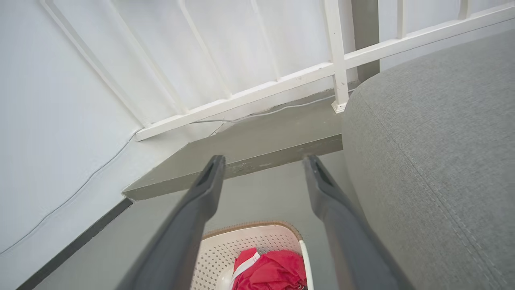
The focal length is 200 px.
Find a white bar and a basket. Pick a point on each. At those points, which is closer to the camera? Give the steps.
White bar: at (319, 71), depth ≈ 64.4 cm
Basket: at (267, 236), depth ≈ 42.7 cm
Depths: 42.7 < 64.4
Answer: basket
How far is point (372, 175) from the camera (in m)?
0.277
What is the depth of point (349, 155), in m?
0.404
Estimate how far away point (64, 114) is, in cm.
66.6
